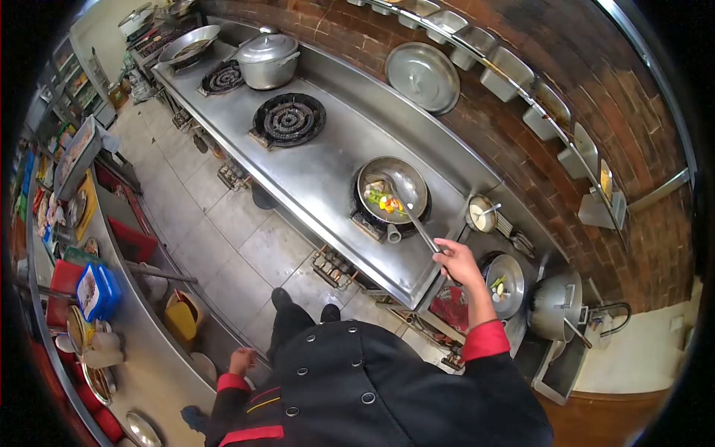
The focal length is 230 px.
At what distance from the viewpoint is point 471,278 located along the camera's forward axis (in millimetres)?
466

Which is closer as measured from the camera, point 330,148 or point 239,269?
point 330,148

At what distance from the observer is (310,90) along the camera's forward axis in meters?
1.066

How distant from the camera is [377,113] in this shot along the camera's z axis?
104.8 cm

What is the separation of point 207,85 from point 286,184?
904 mm

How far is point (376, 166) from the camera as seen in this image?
896mm

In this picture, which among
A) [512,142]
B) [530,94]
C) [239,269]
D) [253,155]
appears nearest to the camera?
[530,94]

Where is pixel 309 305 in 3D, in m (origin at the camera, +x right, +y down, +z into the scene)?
(-0.338, 0.535, 1.418)

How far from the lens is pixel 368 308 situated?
59.94 inches

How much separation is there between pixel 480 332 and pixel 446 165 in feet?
2.676

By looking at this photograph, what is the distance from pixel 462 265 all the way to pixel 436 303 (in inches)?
14.99

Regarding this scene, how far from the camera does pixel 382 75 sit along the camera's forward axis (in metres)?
0.856

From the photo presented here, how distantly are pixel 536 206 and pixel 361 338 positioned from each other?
3.268 ft

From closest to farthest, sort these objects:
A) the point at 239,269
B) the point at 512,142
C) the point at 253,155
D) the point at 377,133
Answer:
1. the point at 512,142
2. the point at 253,155
3. the point at 377,133
4. the point at 239,269

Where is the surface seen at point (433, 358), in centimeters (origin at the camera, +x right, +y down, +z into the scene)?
(54.1, 98.9, 142.6)

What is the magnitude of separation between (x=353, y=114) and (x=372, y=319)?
1314mm

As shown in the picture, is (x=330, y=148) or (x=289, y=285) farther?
(x=289, y=285)

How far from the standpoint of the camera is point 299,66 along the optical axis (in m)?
1.093

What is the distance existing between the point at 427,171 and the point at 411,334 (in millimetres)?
1118

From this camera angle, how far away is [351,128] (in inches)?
42.64

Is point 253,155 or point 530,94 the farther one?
point 253,155

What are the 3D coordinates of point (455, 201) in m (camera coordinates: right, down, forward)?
(0.435, -0.106, 0.992)

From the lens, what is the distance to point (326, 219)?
845 mm
